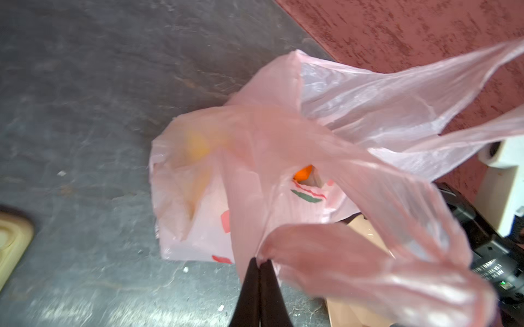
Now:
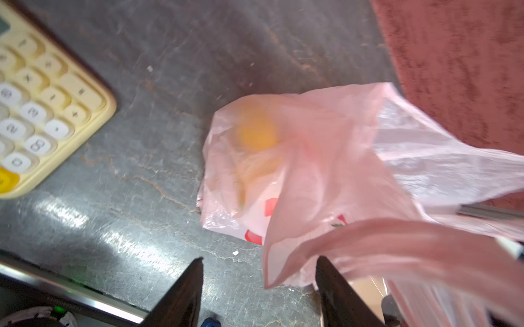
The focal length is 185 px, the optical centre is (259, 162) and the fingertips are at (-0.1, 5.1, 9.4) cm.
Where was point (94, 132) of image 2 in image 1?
[14, 265]
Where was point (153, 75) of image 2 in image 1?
[67, 177]
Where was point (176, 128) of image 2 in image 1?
[111, 217]
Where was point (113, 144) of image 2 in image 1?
[44, 265]
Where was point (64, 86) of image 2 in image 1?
out of view
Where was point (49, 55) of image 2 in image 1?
out of view
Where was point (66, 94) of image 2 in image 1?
out of view
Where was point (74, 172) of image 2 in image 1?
out of view
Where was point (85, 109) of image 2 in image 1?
out of view
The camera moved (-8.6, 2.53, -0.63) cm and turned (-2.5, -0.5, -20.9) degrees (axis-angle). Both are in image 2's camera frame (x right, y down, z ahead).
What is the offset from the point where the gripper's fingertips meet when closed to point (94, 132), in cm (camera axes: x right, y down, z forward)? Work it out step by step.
In image 1: (14, 265)
Lens distortion: small
With the camera's turn undone = (14, 265) rotated by (2.5, 0.5, 20.9) degrees = (3, 163)
Parallax in x = 3 - 94 = -91 px
Pixels from centre = 3 - 259 = -256 px
Depth = (focal length × move right - pixels from centre × move ahead) / parallax = (185 × (-8.6) - (-256) × (-0.63)) / (-91) = (-1591 - 161.28) / (-91) = -1752.28 / (-91) = 19.3 cm
Right of the camera ≈ -17.4 cm
Down from the camera ≈ -3.0 cm
From the fingertips = (right, down, depth) - fingertips = (-17.4, -3.0, 19.3) - (-0.1, 5.1, 9.4) = (-17.3, -8.1, 9.9) cm
Between the fingers? no
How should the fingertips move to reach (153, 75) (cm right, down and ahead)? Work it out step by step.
In image 1: (67, 177)
Lens distortion: small
With the camera's turn undone = (67, 177) rotated by (2.5, 0.5, 20.9) degrees = (78, 100)
Parallax in x = 78 - 153 = -75 px
Pixels from centre = 78 - 259 = -181 px
Depth = (focal length × move right - pixels from centre × move ahead) / parallax = (185 × (-8.6) - (-181) × (-0.63)) / (-75) = (-1591 - 114.03) / (-75) = -1705.03 / (-75) = 22.7 cm
Right of the camera ≈ -13.1 cm
Down from the camera ≈ -10.1 cm
From the fingertips = (right, down, depth) - fingertips = (-13.1, -10.1, 22.7) - (-0.1, 5.1, 9.4) = (-13.0, -15.2, 13.3) cm
Between the fingers? no
